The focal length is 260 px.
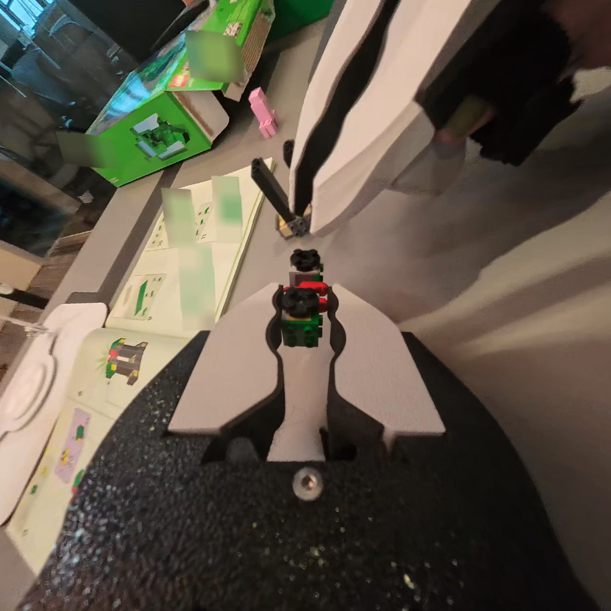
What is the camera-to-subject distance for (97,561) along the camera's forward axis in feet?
0.133

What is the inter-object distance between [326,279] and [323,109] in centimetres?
9.9

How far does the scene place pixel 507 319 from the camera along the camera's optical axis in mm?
124

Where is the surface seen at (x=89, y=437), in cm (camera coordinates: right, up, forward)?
(-18.8, -11.5, 22.3)

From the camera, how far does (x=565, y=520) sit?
9.2 cm

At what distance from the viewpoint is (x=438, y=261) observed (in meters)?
0.151

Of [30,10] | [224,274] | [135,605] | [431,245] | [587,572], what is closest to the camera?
[135,605]

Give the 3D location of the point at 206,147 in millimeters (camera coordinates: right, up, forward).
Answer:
(-136, 218, 354)

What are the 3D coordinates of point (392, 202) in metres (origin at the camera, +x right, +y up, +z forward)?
(0.062, 0.074, 0.184)

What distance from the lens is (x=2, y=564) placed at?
216 millimetres

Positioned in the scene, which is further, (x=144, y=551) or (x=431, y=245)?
(x=431, y=245)

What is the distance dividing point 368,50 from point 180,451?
14.6cm

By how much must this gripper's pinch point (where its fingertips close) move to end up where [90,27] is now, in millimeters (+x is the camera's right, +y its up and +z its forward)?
(-2038, 2625, 2282)

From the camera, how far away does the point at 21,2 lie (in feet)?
10.511

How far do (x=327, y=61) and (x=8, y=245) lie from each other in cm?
391.1

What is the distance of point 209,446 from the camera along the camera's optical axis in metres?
0.060

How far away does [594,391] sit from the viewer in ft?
0.333

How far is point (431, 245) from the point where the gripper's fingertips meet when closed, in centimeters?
8.3

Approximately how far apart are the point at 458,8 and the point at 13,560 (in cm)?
42.5

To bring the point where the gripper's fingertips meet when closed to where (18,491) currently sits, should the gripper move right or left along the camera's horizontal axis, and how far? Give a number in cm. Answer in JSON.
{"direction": "left", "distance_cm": 26.8}

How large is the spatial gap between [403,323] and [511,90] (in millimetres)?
102

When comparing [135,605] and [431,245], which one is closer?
[135,605]

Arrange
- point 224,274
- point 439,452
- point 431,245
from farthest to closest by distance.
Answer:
1. point 224,274
2. point 431,245
3. point 439,452

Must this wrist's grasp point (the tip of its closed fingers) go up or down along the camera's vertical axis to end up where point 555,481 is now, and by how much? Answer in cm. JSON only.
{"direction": "down", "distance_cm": 7.5}

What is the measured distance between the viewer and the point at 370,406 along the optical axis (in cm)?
6.8

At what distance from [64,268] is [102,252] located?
290.5 centimetres

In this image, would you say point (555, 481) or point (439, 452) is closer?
point (439, 452)
